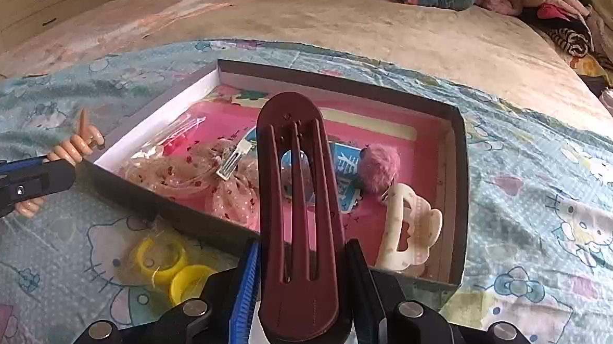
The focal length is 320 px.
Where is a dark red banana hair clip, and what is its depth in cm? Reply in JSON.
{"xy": [303, 312], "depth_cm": 8.6}
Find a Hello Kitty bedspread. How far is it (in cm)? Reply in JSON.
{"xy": [575, 192], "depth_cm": 26.1}
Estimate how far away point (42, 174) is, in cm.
13.6
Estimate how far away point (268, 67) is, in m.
0.38
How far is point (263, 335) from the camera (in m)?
0.16
